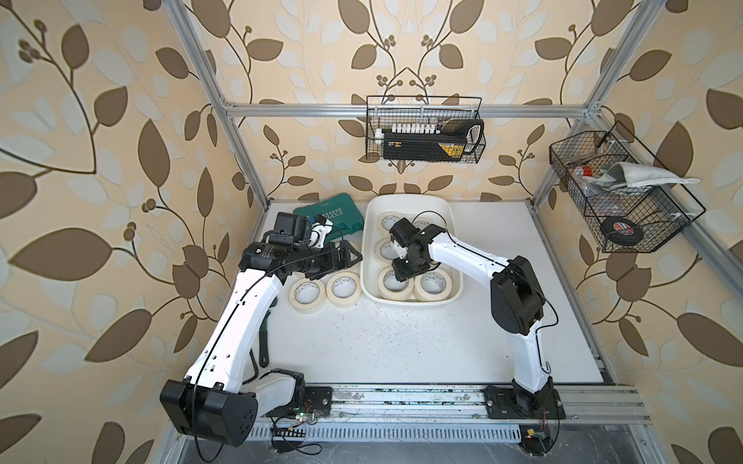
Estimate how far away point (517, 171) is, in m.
1.16
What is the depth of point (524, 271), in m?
0.54
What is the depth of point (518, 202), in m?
1.24
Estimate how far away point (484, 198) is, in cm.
126.7
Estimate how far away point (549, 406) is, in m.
0.74
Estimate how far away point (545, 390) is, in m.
0.65
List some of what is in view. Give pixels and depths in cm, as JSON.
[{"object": "black yellow box", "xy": [457, 139], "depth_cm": 84.9}]
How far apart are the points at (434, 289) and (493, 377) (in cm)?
30.3
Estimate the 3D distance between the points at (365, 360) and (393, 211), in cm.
57.0
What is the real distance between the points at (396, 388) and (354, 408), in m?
0.12
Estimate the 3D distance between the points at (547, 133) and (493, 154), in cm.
19.1
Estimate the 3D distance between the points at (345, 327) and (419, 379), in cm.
26.4
